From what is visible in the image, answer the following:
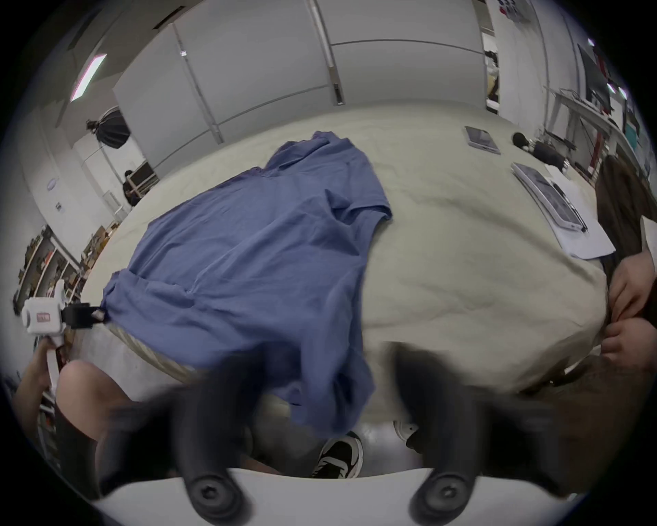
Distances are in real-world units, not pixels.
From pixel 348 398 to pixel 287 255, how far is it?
14.4 centimetres

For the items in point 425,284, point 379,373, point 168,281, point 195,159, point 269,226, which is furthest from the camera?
point 195,159

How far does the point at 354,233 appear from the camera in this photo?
0.655 feet

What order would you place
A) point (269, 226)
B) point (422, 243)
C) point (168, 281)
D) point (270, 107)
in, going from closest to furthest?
point (422, 243)
point (269, 226)
point (168, 281)
point (270, 107)

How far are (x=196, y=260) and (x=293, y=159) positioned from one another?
0.837 ft

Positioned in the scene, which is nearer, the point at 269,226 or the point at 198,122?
the point at 269,226

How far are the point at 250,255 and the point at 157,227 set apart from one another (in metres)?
0.370

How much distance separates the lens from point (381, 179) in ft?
0.842

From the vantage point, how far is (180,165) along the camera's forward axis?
37.08 inches

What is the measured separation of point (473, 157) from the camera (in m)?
0.256

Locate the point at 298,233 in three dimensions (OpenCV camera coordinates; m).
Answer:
(-0.032, -0.032, 0.208)

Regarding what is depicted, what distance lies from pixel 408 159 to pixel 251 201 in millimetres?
268

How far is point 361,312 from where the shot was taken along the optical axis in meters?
0.155

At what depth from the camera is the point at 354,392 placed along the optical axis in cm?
10.8

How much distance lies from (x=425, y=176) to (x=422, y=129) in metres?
0.245

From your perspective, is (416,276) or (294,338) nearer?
(294,338)

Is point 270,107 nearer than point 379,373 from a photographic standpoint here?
No

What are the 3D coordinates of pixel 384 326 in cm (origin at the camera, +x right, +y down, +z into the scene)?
(4.4, 4.9, 14.5)

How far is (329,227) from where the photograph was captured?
7.77 inches

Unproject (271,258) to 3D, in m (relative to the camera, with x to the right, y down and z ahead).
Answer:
(-0.058, -0.005, 0.197)

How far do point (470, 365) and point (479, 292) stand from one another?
6.4 cm

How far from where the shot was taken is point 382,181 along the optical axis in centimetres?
25.3

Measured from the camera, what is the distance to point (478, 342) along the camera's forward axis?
11.5 centimetres
